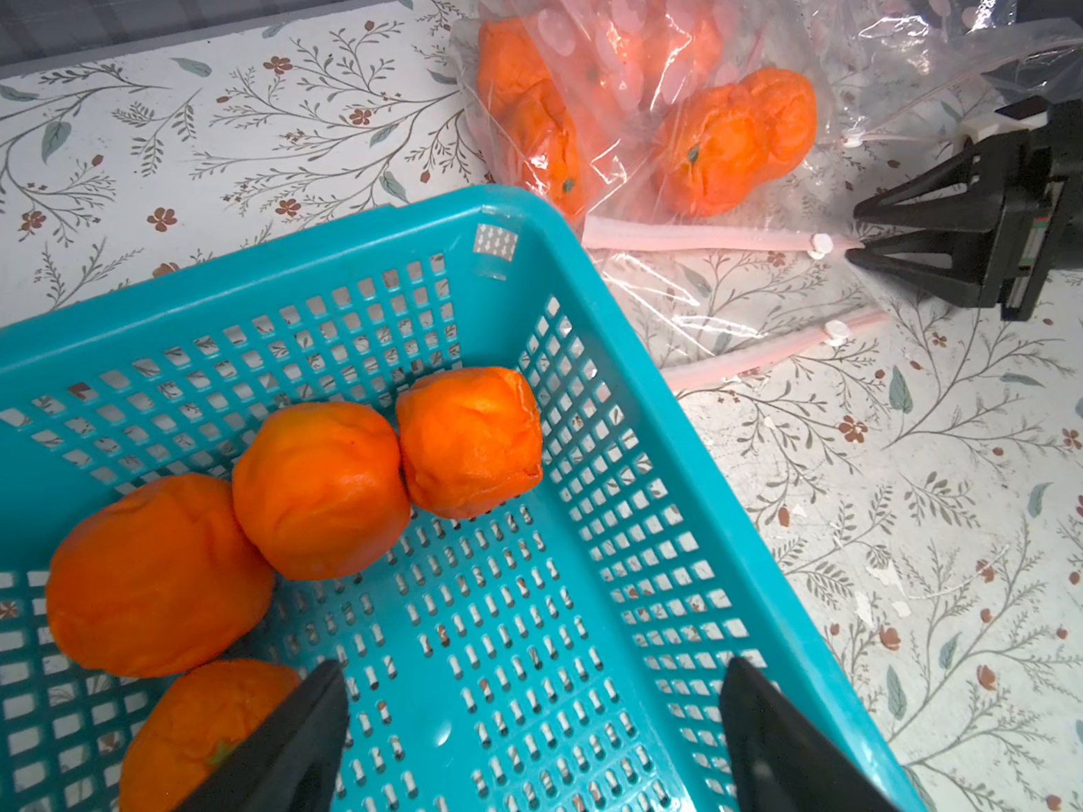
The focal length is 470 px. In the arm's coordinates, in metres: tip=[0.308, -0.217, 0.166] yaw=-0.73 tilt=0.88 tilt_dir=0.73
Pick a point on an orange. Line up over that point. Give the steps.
Orange: pixel (158, 586)
Spot straight below the gripper: (494, 652)
Offset right in the picture ≈ -0.121 m
Offset up in the picture ≈ 0.022 m
Picture right, in the arm's axes = (cos(yaw), sin(yaw)) = (cos(-0.73), sin(-0.73)) = (0.745, -0.667)
Picture up, in the arm's axes = (-sin(yaw), cos(yaw)) = (0.667, 0.745)
Move = offset right × picture right + offset up × picture up = -0.121 × (0.745, -0.667) + 0.022 × (0.667, 0.745) = (-0.075, 0.097) m
Target = tip + move = (0.308, -0.217) + (-0.075, 0.097) = (0.233, -0.120) m
Distance to move = √((-0.075)² + 0.097²) = 0.123 m
Lined up to begin with (within 0.02 m)? 0.123 ≥ 0.02, so no
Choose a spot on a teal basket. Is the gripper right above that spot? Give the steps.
Teal basket: pixel (539, 638)
Spot straight below the gripper: (494, 652)
Offset right in the picture ≈ 0.022 m
Offset up in the picture ≈ 0.007 m
Picture right, in the arm's axes = (cos(yaw), sin(yaw)) = (cos(-0.73), sin(-0.73)) = (0.745, -0.667)
Picture up, in the arm's axes = (-sin(yaw), cos(yaw)) = (0.667, 0.745)
Move = offset right × picture right + offset up × picture up = 0.022 × (0.745, -0.667) + 0.007 × (0.667, 0.745) = (0.021, -0.009) m
Target = tip + move = (0.308, -0.217) + (0.021, -0.009) = (0.329, -0.226) m
Distance to move = √(0.021² + (-0.009)²) = 0.023 m
Lined up (within 0.02 m)? 0.023 ≥ 0.02, so no
